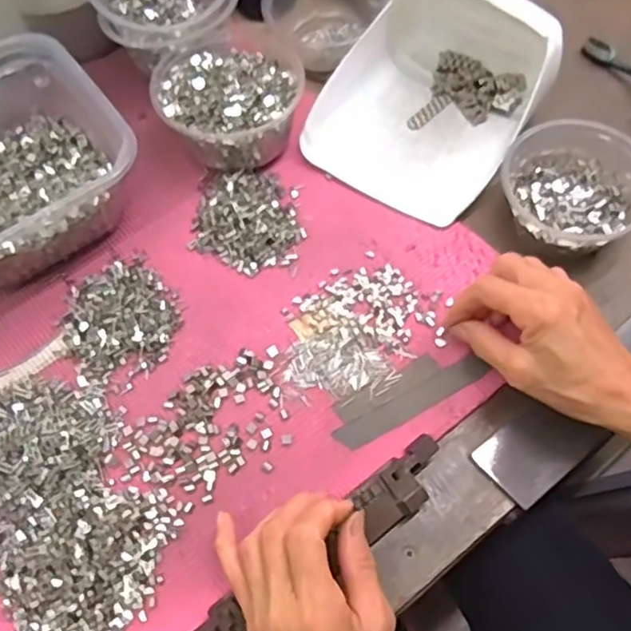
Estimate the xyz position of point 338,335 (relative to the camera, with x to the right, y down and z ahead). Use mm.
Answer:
(16, 15, 457)

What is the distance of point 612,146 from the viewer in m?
0.493

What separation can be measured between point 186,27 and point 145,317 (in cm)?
25.7

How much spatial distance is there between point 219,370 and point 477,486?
193mm

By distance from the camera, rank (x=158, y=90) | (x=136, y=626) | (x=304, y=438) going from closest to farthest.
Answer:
(x=136, y=626) < (x=304, y=438) < (x=158, y=90)

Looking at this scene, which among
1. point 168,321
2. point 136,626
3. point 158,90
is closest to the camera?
point 136,626

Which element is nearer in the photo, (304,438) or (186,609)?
(186,609)

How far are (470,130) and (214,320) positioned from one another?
0.890ft

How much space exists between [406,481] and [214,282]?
20.6cm

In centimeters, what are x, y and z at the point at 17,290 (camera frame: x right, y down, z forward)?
(-22.8, -1.8, 49.1)

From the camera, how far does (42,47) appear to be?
508mm

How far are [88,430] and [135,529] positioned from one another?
7.7 centimetres

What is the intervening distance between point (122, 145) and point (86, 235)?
7.4 centimetres

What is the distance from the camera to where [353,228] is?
504 mm

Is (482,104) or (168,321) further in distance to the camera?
(482,104)

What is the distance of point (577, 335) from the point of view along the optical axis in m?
0.375

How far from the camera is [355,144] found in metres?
0.546

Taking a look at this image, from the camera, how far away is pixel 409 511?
0.393m

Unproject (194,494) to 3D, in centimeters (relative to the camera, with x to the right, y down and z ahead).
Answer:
(-7.8, 11.6, 40.4)

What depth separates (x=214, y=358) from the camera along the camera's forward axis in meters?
0.452

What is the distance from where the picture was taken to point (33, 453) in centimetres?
40.9

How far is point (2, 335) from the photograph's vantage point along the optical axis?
47.4cm
